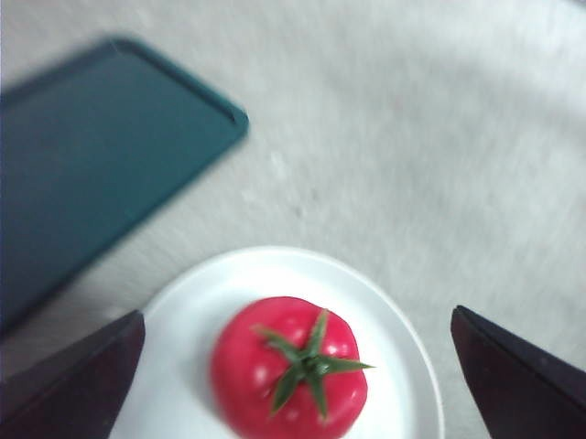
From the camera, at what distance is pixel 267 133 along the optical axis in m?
0.37

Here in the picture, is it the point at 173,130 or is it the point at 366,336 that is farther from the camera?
the point at 173,130

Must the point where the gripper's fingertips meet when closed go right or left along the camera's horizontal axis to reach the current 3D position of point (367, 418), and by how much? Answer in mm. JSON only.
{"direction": "right", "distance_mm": 40}

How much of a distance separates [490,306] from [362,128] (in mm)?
196

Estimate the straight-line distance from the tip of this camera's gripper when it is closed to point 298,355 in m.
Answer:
0.08

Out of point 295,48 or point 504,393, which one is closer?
point 504,393

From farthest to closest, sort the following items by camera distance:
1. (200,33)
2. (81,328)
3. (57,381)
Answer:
1. (200,33)
2. (81,328)
3. (57,381)

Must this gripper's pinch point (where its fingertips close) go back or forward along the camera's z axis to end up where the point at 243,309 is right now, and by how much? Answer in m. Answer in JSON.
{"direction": "forward", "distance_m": 0.095}

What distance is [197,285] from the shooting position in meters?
0.27

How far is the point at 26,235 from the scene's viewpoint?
10.56 inches

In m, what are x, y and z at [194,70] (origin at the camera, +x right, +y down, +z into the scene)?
(-0.100, -0.142, 0.397)

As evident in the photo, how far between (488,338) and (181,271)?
22.0 centimetres

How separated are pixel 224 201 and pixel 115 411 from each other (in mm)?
223

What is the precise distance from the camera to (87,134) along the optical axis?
12.78 inches

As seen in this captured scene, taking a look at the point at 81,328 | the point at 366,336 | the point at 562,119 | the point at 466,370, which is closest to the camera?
the point at 466,370

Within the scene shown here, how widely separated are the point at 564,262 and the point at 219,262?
0.961 ft

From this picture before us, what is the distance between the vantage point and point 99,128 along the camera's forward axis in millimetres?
331

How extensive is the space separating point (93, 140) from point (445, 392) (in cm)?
31.3

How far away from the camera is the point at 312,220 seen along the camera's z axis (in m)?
0.33

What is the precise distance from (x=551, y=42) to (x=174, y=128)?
1.801 ft

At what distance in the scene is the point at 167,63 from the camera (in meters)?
0.38

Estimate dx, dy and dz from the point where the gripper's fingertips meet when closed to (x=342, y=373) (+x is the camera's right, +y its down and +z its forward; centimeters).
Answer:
(2.0, 4.7, 8.4)

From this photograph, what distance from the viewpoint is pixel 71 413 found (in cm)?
9.0

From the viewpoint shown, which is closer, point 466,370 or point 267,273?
point 466,370

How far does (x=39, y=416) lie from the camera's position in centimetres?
8.0

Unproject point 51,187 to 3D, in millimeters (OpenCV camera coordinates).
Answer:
(-173, -22, 292)

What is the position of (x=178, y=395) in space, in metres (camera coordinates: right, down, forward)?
(-0.069, 0.100, 0.236)
